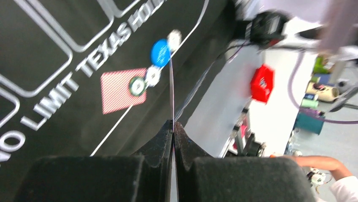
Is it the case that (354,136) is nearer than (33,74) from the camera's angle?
No

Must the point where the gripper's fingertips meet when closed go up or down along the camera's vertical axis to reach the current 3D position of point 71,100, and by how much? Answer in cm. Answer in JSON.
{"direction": "up", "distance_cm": 2.0}

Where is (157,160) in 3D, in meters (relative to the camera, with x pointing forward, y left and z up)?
(0.071, 0.007, -0.023)

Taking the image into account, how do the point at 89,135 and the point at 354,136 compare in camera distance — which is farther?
the point at 354,136

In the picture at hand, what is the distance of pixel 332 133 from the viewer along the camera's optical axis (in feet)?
7.515

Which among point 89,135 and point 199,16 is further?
point 199,16

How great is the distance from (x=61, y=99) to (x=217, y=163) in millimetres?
252

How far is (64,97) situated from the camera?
234 mm

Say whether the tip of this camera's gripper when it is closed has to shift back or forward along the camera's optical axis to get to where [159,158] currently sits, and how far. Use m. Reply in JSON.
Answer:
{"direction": "back", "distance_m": 0.075}

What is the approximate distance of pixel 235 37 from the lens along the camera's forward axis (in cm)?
54.7

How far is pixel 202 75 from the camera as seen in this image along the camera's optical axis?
1.634 feet

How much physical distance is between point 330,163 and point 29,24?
127.0cm

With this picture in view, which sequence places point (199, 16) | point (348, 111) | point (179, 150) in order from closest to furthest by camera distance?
point (179, 150), point (199, 16), point (348, 111)

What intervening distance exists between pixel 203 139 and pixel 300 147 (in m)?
2.320

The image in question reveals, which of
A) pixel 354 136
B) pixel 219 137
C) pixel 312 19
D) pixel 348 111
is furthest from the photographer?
pixel 348 111

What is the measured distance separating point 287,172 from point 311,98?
300.8 cm

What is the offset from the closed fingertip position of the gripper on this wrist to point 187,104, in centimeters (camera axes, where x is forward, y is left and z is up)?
(32.3, -3.2, 1.3)

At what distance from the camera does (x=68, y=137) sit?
253 millimetres

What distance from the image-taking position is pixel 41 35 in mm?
199

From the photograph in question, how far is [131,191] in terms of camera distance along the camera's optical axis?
31 mm

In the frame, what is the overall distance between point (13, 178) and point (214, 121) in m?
0.558

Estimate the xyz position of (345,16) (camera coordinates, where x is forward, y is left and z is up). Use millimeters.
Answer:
(156, -147, 75)

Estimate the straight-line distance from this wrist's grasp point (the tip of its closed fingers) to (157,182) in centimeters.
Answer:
9.9

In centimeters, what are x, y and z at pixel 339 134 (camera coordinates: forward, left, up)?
(225.8, -205.0, -40.4)

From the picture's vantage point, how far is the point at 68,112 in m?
0.244

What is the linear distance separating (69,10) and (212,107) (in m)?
0.481

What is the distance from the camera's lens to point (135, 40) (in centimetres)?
29.9
